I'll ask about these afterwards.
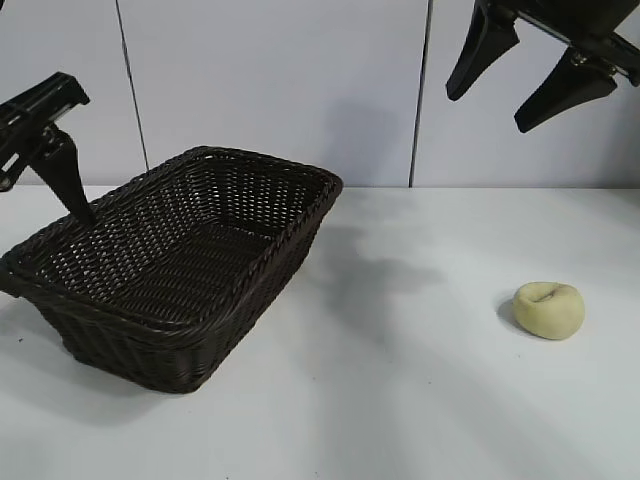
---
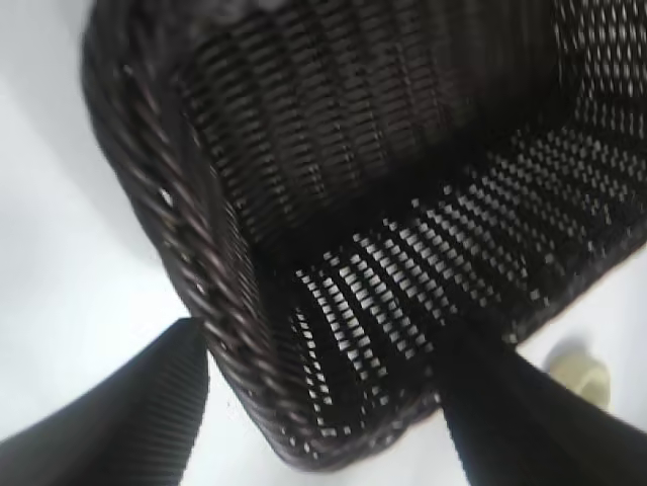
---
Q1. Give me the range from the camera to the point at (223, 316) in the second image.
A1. Approximately 16.7cm.

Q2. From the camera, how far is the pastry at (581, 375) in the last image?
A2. The camera is 46.0cm from the pastry at (581, 375) in the last image.

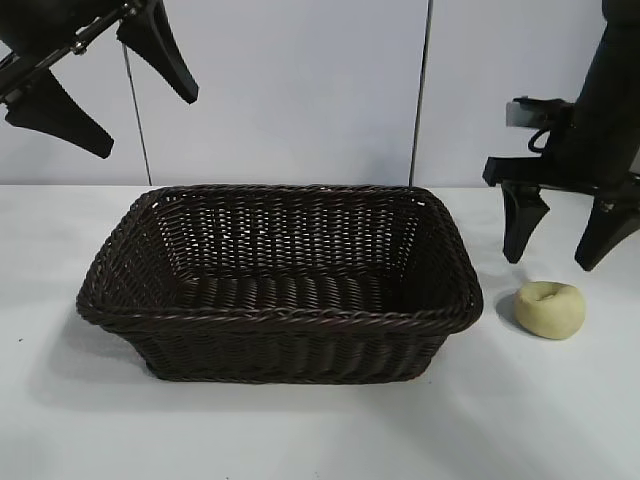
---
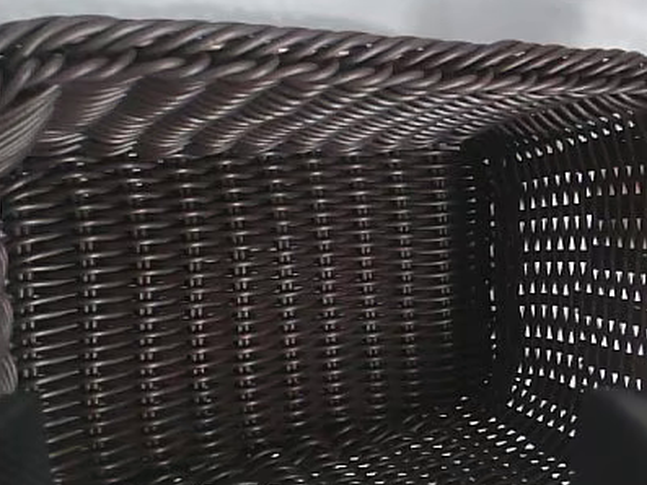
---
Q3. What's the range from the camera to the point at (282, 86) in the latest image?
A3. 23.3cm or so.

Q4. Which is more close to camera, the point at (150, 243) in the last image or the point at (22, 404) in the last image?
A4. That would be the point at (22, 404) in the last image.

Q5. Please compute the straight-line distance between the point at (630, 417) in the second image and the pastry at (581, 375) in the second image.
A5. Somewhere around 15.9cm.

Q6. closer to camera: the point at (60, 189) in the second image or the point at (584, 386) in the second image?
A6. Looks like the point at (60, 189) in the second image.

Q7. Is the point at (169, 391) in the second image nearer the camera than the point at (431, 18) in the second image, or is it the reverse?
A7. The point at (169, 391) in the second image is nearer the lens.

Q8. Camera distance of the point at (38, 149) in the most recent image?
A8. About 27.1cm.

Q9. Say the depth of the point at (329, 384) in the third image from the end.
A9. Close to 22.5cm.

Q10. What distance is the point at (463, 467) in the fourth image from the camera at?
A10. Close to 33.5cm.

